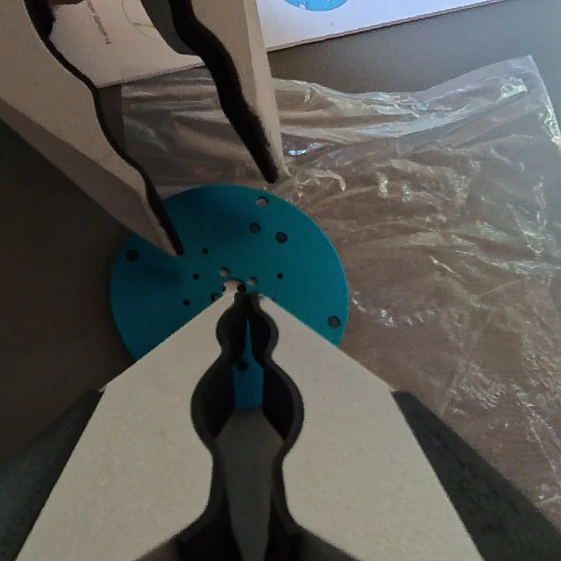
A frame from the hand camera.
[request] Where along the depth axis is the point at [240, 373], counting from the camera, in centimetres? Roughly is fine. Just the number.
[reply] 16
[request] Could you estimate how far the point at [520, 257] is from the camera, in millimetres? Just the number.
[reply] 202
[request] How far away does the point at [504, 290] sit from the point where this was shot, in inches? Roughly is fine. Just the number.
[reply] 8
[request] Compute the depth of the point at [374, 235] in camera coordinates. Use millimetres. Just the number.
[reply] 194
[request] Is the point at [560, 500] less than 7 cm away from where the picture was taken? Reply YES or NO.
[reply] NO
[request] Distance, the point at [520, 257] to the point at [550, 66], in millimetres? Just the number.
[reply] 110
